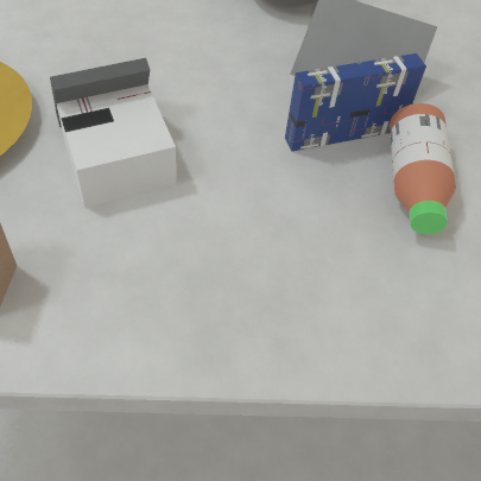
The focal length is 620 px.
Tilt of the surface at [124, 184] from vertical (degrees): 0°
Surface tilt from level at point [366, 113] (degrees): 90°
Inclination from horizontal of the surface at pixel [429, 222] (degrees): 90°
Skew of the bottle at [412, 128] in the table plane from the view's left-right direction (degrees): 84°
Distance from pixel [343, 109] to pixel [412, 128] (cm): 7cm
